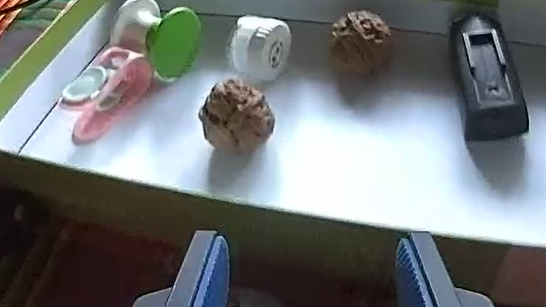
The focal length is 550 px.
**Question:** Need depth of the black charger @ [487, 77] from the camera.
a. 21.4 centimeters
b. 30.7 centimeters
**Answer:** a

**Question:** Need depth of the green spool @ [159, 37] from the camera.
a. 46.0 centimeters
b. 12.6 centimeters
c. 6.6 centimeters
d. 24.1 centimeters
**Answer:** d

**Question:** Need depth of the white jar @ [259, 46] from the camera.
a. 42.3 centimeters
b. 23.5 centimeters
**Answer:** b

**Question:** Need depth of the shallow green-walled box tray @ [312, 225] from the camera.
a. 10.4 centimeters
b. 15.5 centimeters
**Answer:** b

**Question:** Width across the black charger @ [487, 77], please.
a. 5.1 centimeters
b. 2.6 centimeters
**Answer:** b

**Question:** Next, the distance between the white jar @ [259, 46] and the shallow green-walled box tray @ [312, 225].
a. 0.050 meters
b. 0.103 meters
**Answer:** b

